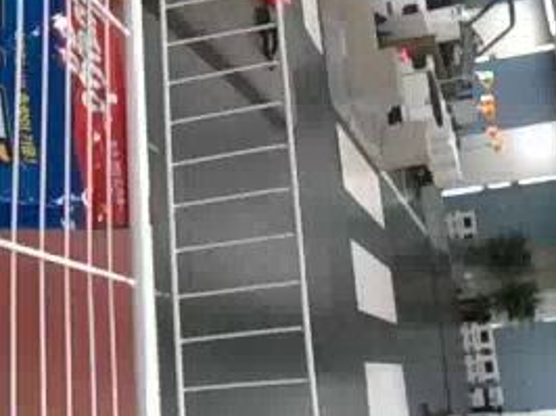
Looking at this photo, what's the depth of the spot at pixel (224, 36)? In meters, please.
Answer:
Looks like 1.315 m.
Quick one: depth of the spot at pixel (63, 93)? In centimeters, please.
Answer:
Estimated at 48.0 cm.
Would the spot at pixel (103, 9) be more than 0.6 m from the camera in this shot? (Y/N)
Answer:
N
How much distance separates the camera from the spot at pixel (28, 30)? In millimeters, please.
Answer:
Maybe 465 mm.
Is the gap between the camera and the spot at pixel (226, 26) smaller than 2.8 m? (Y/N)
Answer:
Y
